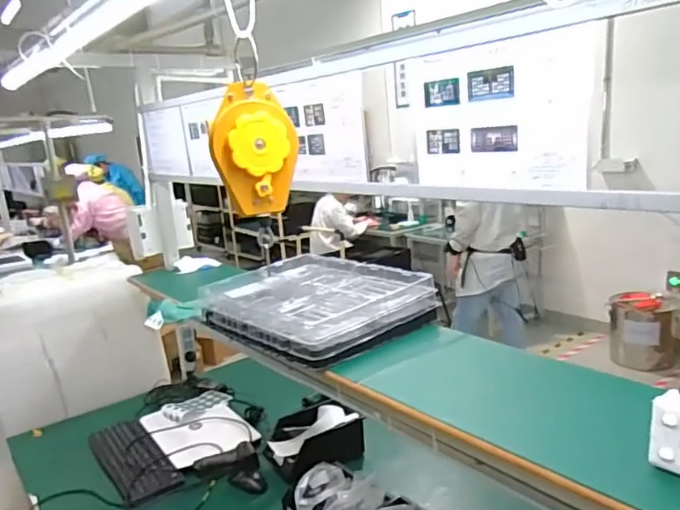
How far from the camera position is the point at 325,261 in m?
1.613

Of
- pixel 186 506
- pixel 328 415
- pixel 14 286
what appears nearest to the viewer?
pixel 186 506

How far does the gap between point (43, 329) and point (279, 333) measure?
4.438ft

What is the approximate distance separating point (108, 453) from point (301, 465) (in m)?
0.663

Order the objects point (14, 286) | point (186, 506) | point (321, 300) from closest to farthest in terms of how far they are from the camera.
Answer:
point (321, 300)
point (186, 506)
point (14, 286)

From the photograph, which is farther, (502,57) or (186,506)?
(186,506)

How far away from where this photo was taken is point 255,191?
24.93 inches

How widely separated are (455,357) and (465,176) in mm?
476

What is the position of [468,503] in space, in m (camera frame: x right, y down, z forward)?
(0.346, 0.671, 1.472)

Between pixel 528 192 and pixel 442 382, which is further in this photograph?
pixel 442 382

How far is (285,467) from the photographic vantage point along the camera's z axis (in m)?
1.506

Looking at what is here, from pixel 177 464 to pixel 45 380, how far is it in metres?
0.826

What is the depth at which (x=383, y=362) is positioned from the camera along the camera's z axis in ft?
3.952

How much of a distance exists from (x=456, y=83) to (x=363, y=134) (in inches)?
9.79

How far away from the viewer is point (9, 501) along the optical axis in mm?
2022

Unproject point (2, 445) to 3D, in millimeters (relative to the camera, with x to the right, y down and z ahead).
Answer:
(-1210, 685, 2046)

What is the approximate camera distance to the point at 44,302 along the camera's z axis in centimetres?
212.3

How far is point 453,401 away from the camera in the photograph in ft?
3.955

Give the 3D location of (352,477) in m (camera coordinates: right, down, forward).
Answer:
(0.031, 0.542, 1.346)

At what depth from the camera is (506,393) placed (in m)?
1.164

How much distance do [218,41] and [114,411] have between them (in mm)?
1442

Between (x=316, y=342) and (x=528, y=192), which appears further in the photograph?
(x=316, y=342)

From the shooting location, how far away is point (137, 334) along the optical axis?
233.3cm
